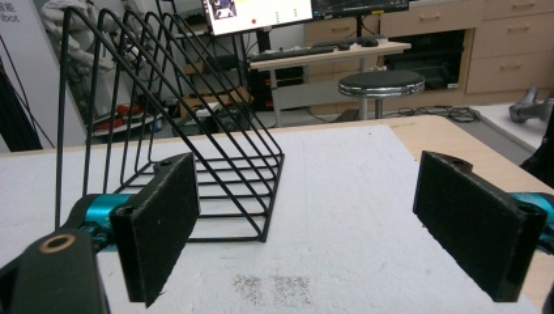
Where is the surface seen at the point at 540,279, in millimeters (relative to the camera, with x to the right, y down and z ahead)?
(156, 73, 168)

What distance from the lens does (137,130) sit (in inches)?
113.09

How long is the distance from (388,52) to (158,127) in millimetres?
2383

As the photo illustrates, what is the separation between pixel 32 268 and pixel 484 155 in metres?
0.417

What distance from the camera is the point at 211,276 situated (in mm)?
199

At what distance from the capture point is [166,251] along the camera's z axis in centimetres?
7.7

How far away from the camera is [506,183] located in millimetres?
284

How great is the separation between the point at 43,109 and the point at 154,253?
2.629m

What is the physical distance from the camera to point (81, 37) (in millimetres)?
2456

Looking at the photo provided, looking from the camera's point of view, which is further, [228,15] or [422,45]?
[422,45]

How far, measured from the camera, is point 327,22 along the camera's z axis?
2370 millimetres

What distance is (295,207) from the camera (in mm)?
263

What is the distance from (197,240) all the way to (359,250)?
128mm

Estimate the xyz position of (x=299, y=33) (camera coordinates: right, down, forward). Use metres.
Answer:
(0.215, -1.156, 2.666)

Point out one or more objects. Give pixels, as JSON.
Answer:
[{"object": "wire rack", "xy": [175, 130]}]

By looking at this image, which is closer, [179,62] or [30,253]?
[30,253]

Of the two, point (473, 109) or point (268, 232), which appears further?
point (473, 109)

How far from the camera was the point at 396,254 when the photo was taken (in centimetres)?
19.6
